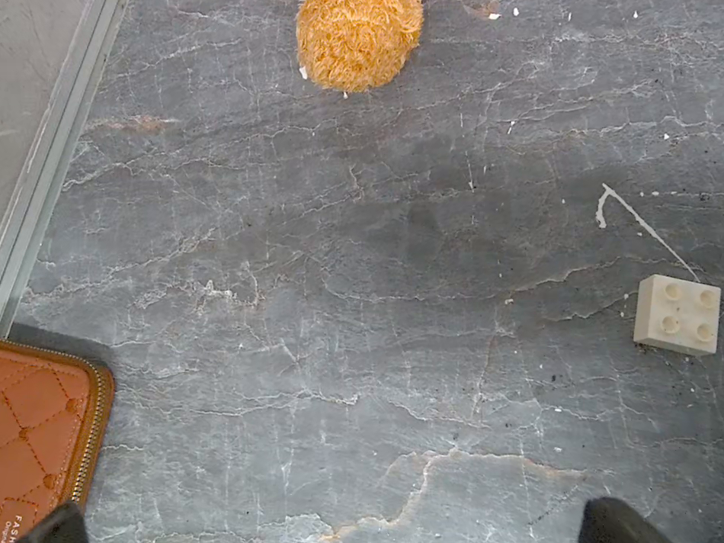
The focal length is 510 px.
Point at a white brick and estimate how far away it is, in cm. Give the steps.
Position in the image: (678, 307)
Opposite edges: (671, 349), (685, 281)
Apparent size = √((685 - 671)² + (349 - 281)²) = 69 px
Actual size ≈ 3.4 cm
Depth = focal length · actual size / apparent size = 510 · 3.4 / 69 = 25.1 cm
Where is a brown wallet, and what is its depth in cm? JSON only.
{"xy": [17, 416], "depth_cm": 28.3}
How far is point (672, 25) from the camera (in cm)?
31.7
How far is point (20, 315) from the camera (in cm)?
33.0
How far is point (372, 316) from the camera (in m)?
0.298
